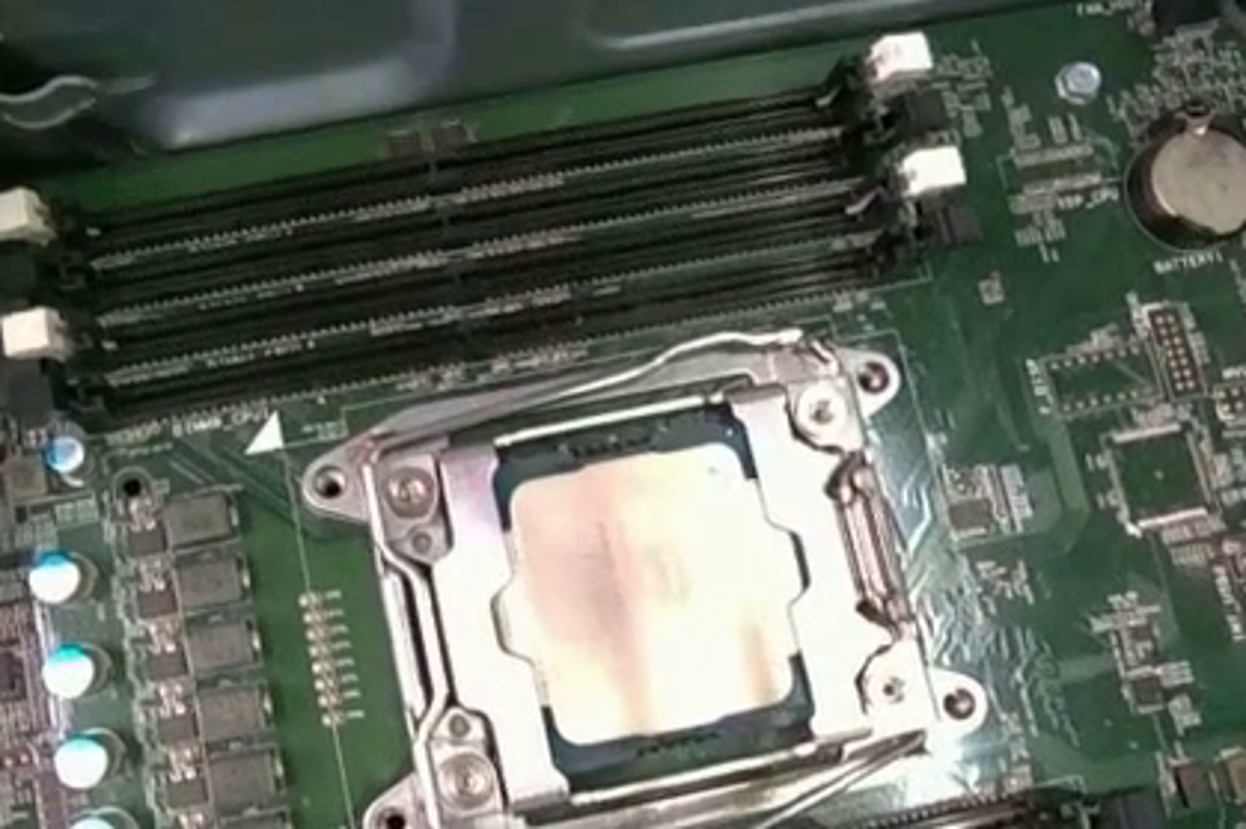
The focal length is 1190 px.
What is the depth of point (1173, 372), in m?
0.204
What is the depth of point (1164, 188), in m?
0.204
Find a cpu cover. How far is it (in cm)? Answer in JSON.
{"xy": [854, 539], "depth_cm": 19.2}
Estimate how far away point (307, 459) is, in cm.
19.7
